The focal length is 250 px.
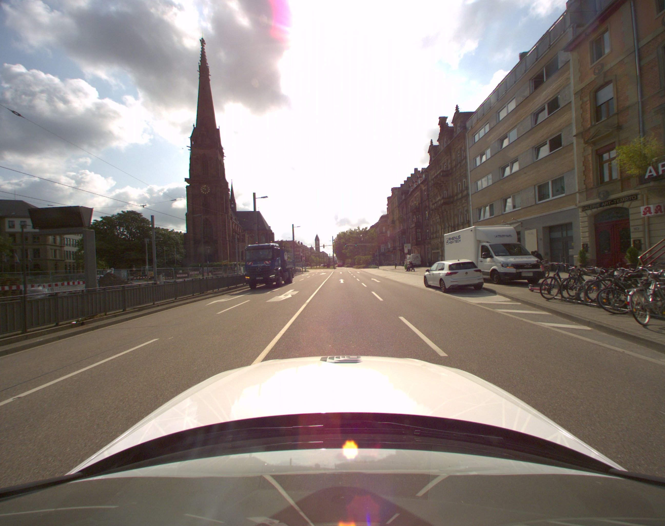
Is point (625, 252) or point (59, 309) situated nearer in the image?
point (59, 309)

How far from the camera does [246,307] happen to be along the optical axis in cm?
978

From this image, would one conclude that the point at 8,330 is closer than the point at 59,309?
Yes

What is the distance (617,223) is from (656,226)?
5.24 ft

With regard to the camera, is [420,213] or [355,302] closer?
[355,302]

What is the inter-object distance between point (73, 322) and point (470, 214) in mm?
34585

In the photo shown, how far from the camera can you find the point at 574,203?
55.8 feet

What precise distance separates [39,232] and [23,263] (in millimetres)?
11048

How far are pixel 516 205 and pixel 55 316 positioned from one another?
97.4 feet

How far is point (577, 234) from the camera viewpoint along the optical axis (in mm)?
16848

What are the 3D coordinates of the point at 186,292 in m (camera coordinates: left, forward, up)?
(7.81, 12.88, -1.60)

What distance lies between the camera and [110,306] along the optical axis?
8627mm

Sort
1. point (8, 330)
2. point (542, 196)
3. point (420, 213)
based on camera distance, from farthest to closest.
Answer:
1. point (420, 213)
2. point (542, 196)
3. point (8, 330)

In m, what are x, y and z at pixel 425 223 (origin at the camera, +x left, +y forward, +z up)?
(-16.39, 46.20, 7.00)

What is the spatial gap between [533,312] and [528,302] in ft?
3.09

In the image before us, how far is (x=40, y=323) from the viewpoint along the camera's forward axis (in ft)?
21.6

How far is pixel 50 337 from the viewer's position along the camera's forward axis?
257 inches

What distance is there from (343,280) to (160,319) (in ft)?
49.7

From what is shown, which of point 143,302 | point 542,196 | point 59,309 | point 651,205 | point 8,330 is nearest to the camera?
point 8,330

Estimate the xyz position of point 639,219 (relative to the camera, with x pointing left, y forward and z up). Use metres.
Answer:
(-16.36, 13.44, 2.24)

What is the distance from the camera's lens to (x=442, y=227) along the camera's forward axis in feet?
127

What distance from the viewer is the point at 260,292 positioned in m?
15.7

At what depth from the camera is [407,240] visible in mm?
58690
